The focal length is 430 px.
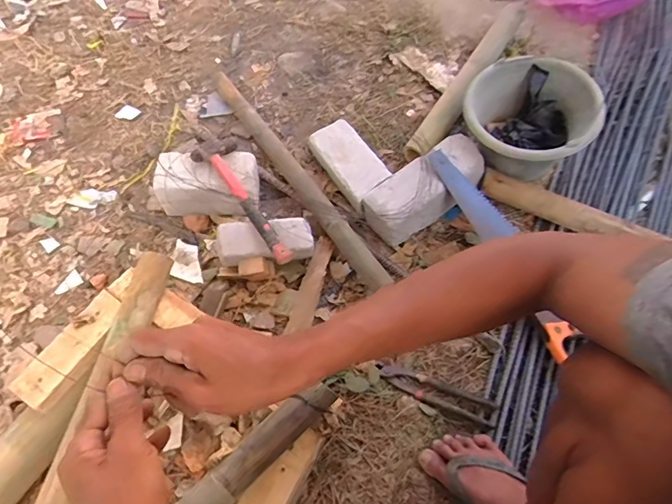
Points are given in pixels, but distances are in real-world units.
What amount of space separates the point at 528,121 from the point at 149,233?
0.865 meters

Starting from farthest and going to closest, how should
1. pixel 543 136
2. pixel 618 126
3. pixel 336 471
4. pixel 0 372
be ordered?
pixel 618 126, pixel 543 136, pixel 0 372, pixel 336 471

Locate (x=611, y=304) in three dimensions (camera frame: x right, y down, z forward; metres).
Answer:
(0.200, 0.038, 0.313)

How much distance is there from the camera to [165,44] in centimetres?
119.9

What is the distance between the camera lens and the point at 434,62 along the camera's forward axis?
3.733 ft

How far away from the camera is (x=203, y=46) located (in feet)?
3.908

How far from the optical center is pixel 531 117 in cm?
95.7

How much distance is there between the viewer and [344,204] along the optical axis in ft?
3.181

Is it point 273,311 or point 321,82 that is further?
point 321,82

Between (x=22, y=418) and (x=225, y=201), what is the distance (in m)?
0.459

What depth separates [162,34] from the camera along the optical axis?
1222 mm

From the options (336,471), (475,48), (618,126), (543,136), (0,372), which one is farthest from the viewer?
(475,48)

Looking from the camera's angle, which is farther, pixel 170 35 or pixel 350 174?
pixel 170 35

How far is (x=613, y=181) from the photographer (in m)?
0.995

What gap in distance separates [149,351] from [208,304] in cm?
50.1

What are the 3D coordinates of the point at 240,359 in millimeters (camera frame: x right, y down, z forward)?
(-76, 85, 343)

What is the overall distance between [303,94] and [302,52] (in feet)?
0.481

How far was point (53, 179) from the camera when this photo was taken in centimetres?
99.1

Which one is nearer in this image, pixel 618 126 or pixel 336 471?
pixel 336 471

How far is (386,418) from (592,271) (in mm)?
523

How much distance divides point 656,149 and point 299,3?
1.028 metres

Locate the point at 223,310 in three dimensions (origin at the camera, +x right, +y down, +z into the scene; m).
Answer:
(-0.226, 0.118, 0.863)

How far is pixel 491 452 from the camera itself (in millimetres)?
699
